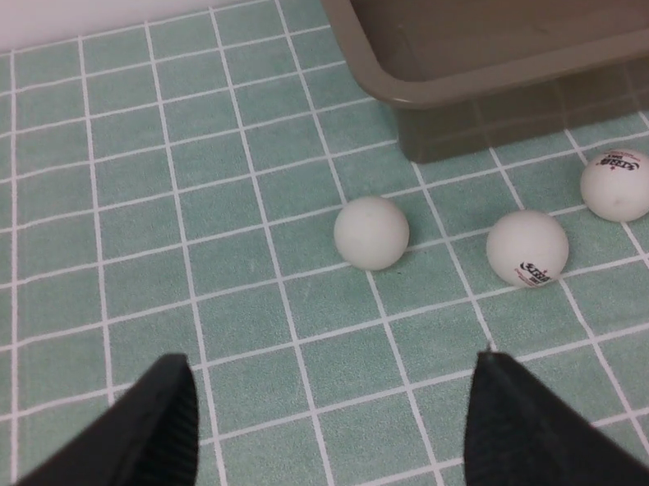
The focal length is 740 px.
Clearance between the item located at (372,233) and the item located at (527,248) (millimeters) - 40 millimetres
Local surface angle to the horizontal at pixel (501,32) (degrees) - 1°
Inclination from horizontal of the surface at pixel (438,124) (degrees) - 74°
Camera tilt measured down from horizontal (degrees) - 56°
